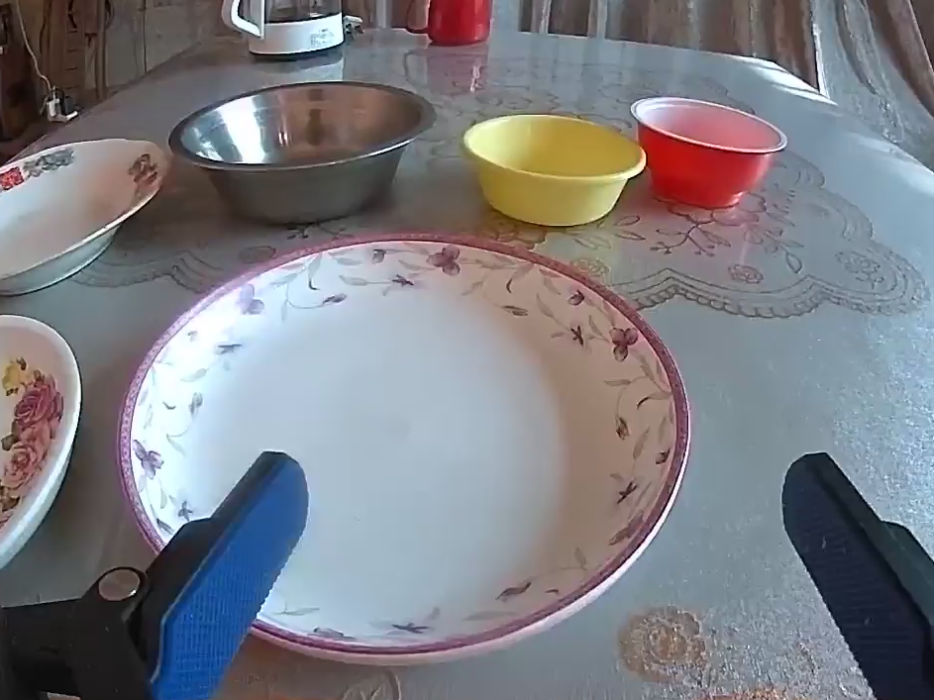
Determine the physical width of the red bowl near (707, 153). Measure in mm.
90 millimetres
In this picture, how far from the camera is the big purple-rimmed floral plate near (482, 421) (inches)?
8.9 inches
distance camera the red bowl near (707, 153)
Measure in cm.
37.8 centimetres
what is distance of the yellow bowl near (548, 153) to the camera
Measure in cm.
42.0 centimetres
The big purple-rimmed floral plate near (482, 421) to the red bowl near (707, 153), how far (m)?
0.241 metres
